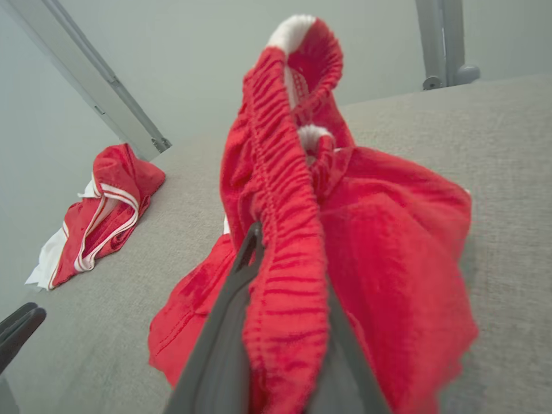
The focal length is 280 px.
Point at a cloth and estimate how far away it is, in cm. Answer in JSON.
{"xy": [98, 225], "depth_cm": 41.1}
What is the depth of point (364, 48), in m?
0.58
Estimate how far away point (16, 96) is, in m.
0.82
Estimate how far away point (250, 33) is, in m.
0.67
